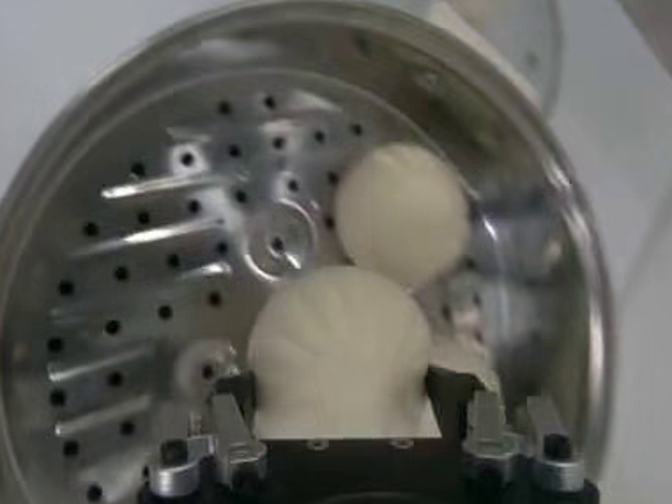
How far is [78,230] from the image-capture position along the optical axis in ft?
0.849

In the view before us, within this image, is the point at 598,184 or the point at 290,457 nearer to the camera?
the point at 290,457

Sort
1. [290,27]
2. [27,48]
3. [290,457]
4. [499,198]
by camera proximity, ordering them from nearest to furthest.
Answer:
[290,457]
[290,27]
[499,198]
[27,48]

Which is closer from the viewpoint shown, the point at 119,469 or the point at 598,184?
the point at 119,469

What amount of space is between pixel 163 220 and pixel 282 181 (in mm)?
66

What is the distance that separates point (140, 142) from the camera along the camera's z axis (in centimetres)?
27.5

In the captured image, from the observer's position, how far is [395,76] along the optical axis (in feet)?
1.042

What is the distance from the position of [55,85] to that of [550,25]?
1.588 ft

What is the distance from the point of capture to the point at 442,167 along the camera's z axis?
1.026 feet

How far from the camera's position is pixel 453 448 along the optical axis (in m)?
0.163

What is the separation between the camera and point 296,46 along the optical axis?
284 millimetres

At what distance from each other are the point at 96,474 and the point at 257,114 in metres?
0.189

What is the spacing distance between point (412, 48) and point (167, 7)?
241mm

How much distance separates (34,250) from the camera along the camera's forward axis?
24.5cm

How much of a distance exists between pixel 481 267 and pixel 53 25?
1.102ft

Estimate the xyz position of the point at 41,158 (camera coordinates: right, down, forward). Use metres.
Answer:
(-0.099, -0.031, 0.192)

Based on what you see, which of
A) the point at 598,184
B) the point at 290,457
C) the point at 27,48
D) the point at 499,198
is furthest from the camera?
the point at 598,184

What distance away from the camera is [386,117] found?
33.7cm

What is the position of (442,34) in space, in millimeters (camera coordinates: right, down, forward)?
(50, -102, 275)

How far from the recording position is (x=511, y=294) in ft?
1.168

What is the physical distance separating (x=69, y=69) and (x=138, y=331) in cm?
23.4

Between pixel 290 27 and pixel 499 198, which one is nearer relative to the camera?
pixel 290 27

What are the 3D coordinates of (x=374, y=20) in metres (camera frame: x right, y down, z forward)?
(0.017, -0.103, 0.260)
